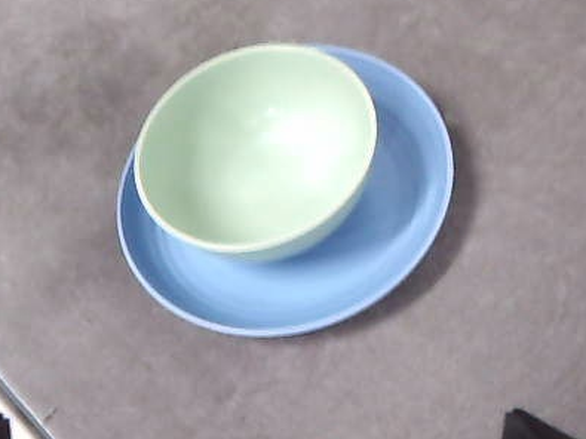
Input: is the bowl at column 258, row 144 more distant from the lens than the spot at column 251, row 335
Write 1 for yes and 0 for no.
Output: 1
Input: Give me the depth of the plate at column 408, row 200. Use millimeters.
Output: ~387 mm
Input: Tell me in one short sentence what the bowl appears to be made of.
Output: The bowl seems to be made of smooth plastic or glazed ceramic.
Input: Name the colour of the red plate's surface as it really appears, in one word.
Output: Blue
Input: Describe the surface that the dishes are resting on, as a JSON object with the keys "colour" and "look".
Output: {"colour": "grey", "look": "mottled"}
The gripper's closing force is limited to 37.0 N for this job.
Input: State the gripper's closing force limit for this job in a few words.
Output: 37.0 N
